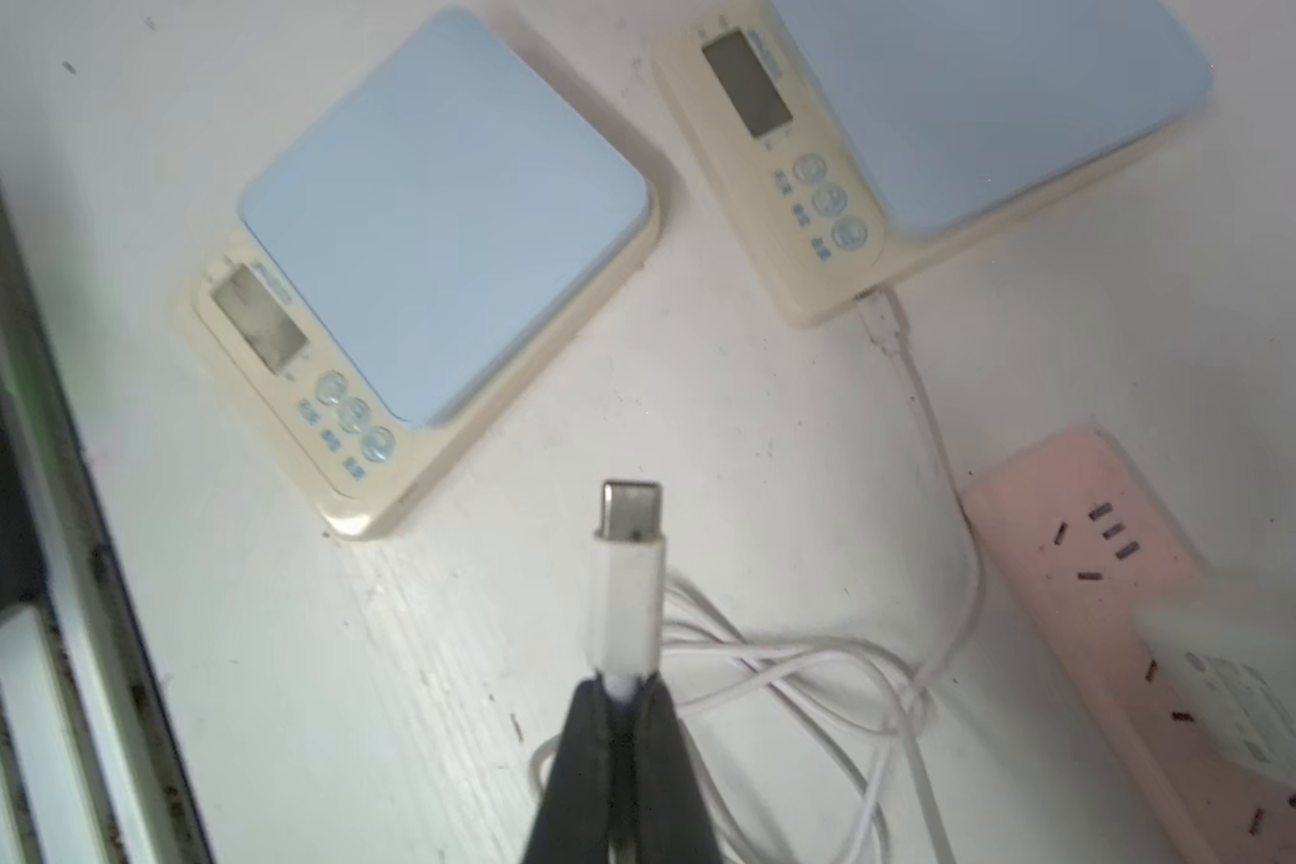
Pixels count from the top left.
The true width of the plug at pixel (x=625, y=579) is 11 millimetres.
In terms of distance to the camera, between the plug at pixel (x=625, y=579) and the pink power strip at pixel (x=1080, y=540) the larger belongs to the pink power strip.
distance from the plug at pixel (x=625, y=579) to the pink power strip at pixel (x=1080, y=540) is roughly 186 millimetres
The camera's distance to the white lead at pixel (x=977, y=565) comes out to 226 millimetres.
